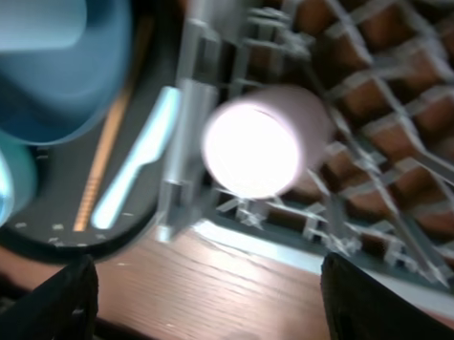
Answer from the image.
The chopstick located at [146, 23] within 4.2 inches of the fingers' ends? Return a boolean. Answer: false
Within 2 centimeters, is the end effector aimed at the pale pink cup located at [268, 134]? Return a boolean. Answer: false
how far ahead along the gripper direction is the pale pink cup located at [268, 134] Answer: Around 85 millimeters forward.
